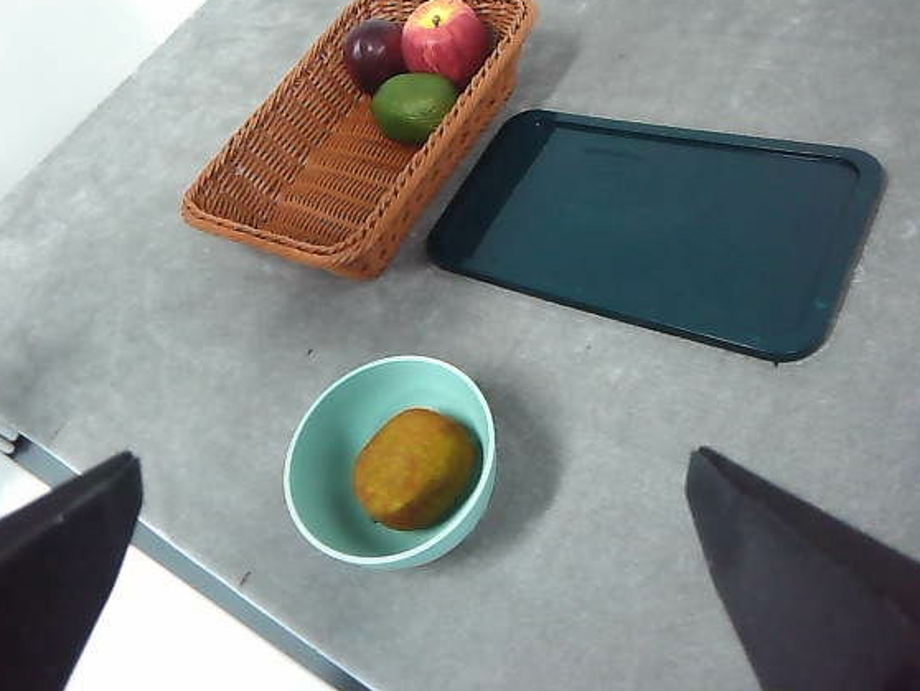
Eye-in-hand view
Input: Keeping the flat black tray at pixel [665, 223] where it is, which way must the bowl at pixel [320, 470] be moved to reach it, right or left?
A) left
B) right
Output: B
Input: In the wrist camera's frame, what's the left/right, up/down and forward/back translation from the yellowish fruit at pixel [416, 467] to the bowl at pixel [320, 470]?
A) left 6 cm / down 1 cm / forward 3 cm
B) right 6 cm / down 1 cm / forward 3 cm
Output: A
Input: Image-space vertical direction of the flat black tray at pixel [665, 223] relative to the yellowish fruit: up or down?
A) up
B) down
Output: A
